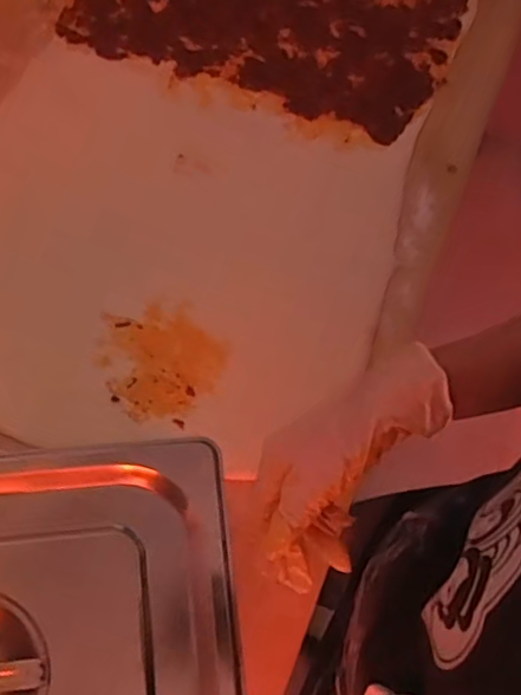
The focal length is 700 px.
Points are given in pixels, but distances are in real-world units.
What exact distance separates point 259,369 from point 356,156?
0.298 m

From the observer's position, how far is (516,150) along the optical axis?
1.978 metres

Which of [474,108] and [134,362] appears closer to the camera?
[134,362]

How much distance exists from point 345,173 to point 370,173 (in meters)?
0.029

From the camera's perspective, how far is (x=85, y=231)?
2.444ft

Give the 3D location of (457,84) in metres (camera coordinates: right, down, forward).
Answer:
(0.246, -0.327, 0.889)

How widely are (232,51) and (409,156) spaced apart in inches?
10.79

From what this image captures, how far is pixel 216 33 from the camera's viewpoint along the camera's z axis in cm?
90.1

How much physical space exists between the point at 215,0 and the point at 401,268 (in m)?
0.453

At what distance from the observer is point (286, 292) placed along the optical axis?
731 mm

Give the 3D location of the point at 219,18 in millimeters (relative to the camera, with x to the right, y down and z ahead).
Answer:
(-54, -420, 909)

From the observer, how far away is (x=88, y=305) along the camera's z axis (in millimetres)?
701

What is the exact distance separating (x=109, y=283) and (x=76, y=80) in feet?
0.933

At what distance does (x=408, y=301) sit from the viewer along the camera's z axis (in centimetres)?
74.4

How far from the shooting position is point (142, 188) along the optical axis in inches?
30.45

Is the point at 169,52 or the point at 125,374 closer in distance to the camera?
the point at 125,374

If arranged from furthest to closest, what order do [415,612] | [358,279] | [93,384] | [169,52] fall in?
[169,52]
[358,279]
[93,384]
[415,612]

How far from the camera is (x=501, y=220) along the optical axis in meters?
1.975

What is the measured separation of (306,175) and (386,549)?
42.7 cm

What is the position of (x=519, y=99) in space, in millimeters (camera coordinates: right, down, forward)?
(663, -632, 1831)

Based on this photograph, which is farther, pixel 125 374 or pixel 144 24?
pixel 144 24

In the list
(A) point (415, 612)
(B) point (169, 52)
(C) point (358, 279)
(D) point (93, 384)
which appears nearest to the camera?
(A) point (415, 612)

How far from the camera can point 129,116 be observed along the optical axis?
2.671 ft
